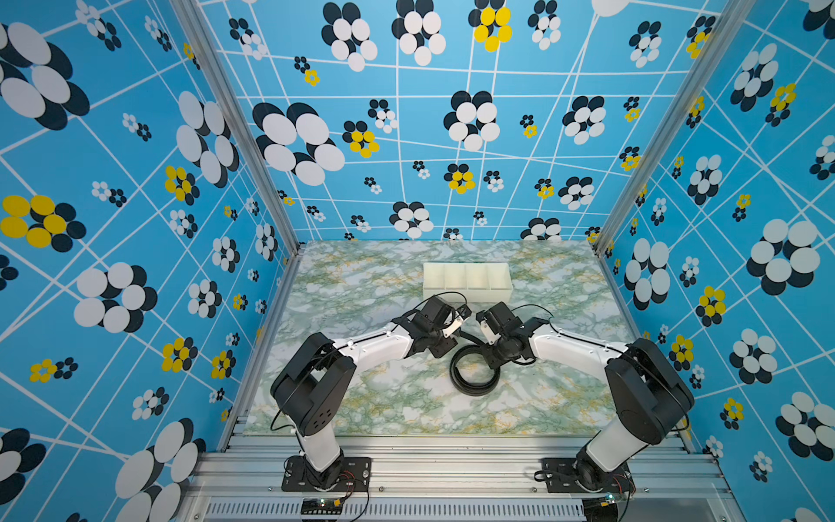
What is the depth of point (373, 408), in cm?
85.5
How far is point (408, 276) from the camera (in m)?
1.144
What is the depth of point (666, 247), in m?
0.928
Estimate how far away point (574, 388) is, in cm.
88.5
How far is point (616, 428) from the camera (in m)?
0.547
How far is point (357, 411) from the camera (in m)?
0.848
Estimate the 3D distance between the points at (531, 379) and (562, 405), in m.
0.099
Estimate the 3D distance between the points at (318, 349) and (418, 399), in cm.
46.4
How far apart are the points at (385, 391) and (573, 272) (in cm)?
77.2
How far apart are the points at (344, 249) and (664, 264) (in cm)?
105.3
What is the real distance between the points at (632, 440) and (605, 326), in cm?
54.5
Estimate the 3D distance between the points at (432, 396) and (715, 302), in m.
0.740
